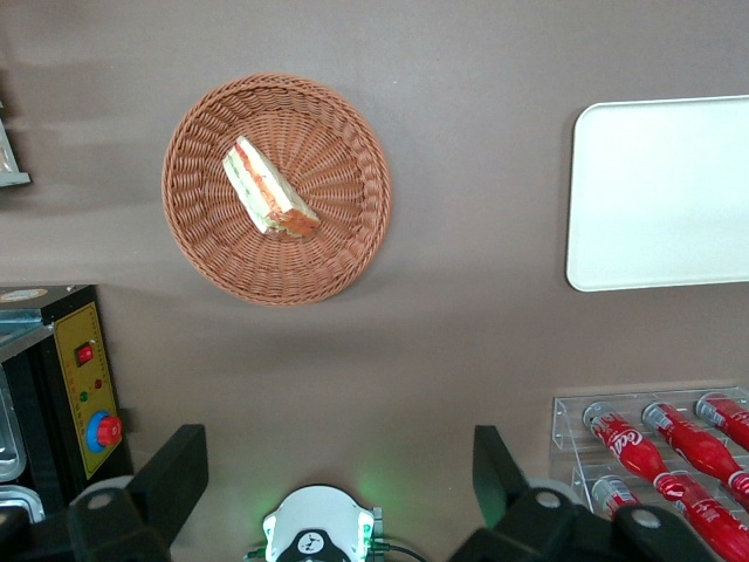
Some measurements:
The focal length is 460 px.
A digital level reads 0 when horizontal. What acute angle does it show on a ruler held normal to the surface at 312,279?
40°
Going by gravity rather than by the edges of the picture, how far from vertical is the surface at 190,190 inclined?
33°
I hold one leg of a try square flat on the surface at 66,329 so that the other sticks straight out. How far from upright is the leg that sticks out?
89°
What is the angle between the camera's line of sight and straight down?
15°
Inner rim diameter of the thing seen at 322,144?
0.274 metres
